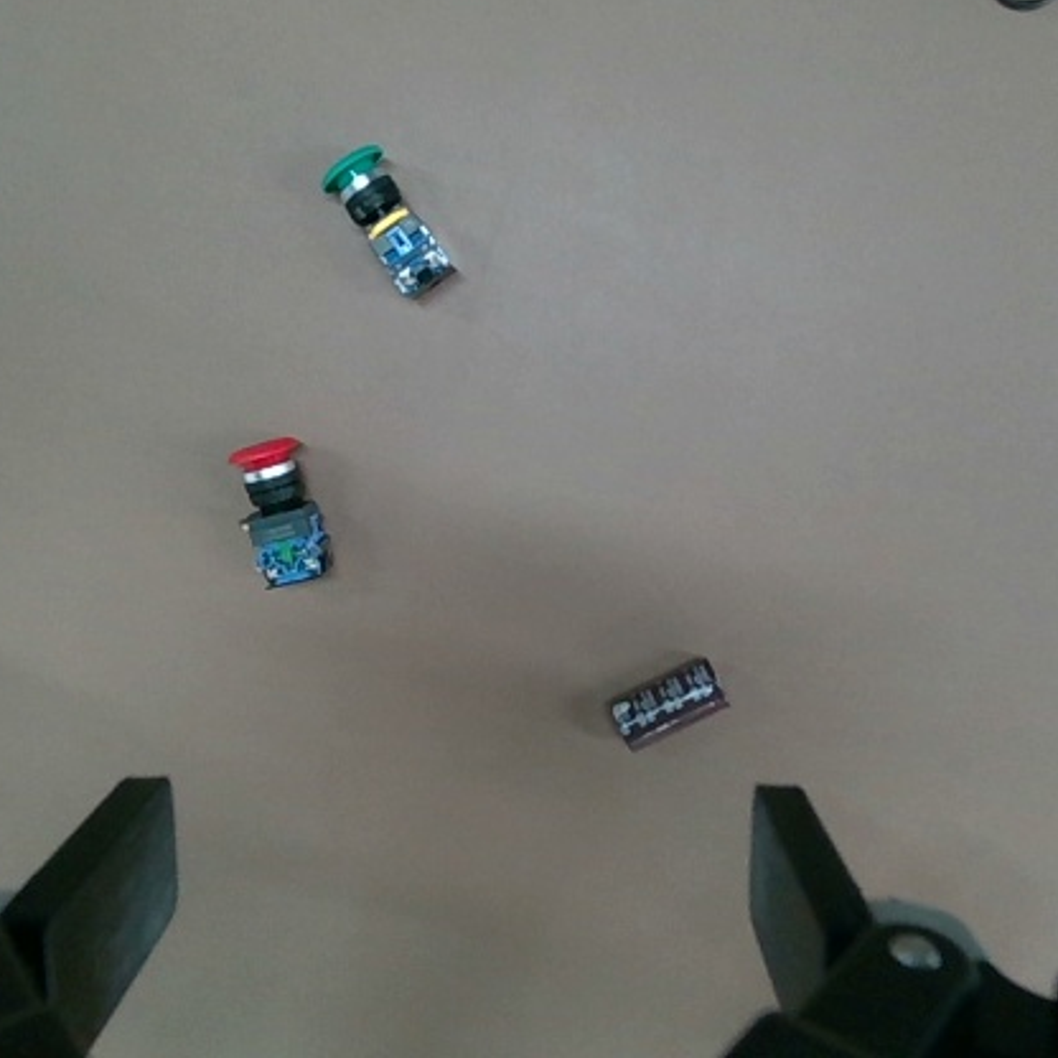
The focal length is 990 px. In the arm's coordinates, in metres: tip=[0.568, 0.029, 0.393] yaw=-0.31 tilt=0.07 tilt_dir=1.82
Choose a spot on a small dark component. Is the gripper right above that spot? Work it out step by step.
Small dark component: at (680, 695)
Where the gripper would land: (536, 514)
Gap right in the image ≈ 0.079 m
Gap up in the image ≈ -0.099 m
Image right, in the arm's axes = (cos(yaw), sin(yaw)) = (cos(-0.31), sin(-0.31)) = (0.952, -0.305)
Image up, in the arm's axes = (-sin(yaw), cos(yaw)) = (0.305, 0.952)
Move = gap right * image right + gap up * image up = 0.079 * (0.952, -0.305) + (-0.099) * (0.305, 0.952) = (0.045, -0.118) m
Target = tip + move = (0.568, 0.029) + (0.045, -0.118) = (0.613, -0.089) m
Length of the move = sqrt(0.045^2 + (-0.118)^2) = 0.126 m
Lined up (within 0.02 m)? 0.126 >= 0.02, so no
